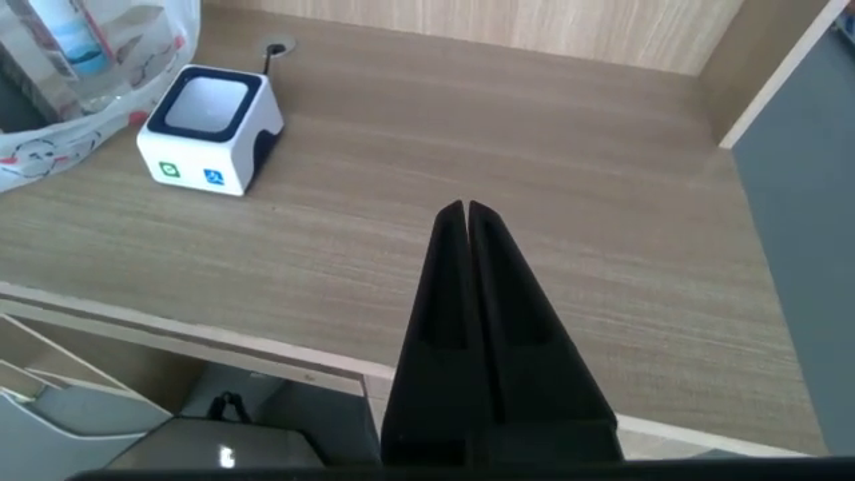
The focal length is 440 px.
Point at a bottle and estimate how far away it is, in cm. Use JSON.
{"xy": [63, 31], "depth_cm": 43.0}
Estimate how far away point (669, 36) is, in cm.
57.5
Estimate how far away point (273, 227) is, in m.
0.421
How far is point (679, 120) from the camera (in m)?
0.562
